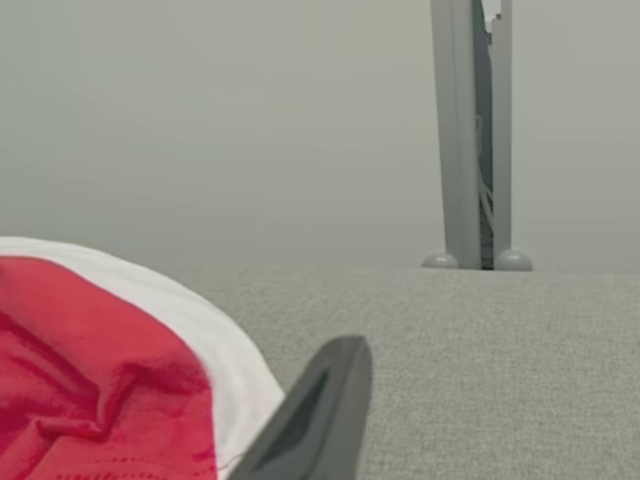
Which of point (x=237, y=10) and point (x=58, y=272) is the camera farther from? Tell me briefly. Farther: point (x=237, y=10)
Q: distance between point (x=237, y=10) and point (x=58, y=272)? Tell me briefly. Straight line: 52.3 cm.
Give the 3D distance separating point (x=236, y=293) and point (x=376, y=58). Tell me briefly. ~33.7 cm
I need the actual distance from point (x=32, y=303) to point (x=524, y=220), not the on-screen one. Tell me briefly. About 57.7 cm, straight-line.
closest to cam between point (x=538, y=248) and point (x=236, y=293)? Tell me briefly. Point (x=236, y=293) sits closer.
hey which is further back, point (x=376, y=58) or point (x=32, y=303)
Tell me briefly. point (x=376, y=58)
